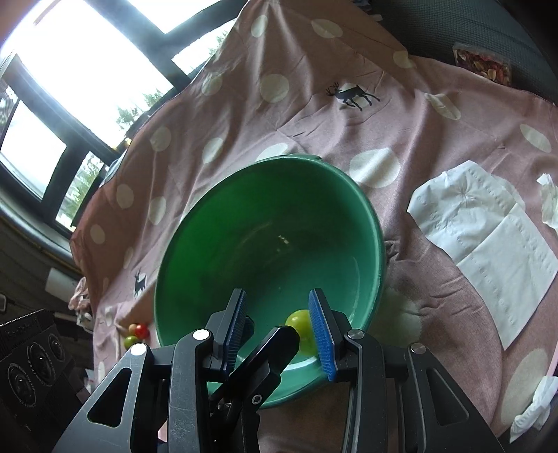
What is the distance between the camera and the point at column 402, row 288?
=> About 142 mm.
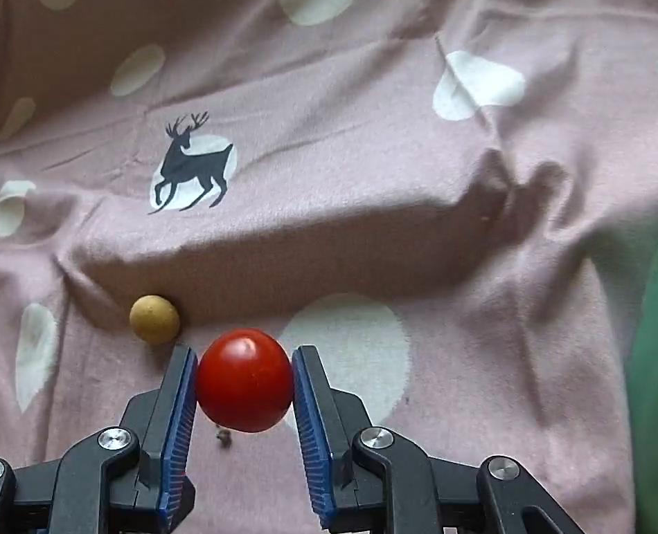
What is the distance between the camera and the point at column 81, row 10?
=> About 355 mm.
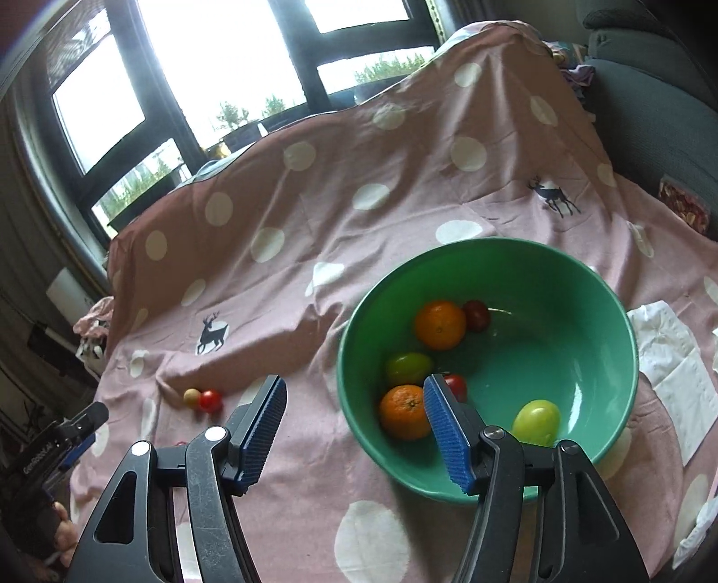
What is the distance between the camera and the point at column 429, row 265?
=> About 230 mm.
